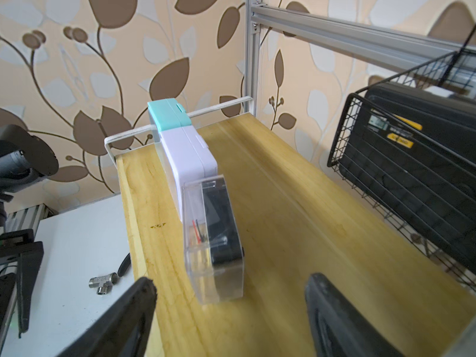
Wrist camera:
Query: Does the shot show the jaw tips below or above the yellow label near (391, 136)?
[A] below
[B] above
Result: A
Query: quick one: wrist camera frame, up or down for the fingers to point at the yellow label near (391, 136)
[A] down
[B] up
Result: B
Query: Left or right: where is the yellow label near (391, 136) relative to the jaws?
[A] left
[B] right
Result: B
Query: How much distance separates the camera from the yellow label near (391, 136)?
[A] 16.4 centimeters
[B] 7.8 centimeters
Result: A
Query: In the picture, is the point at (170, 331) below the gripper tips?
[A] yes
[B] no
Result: A
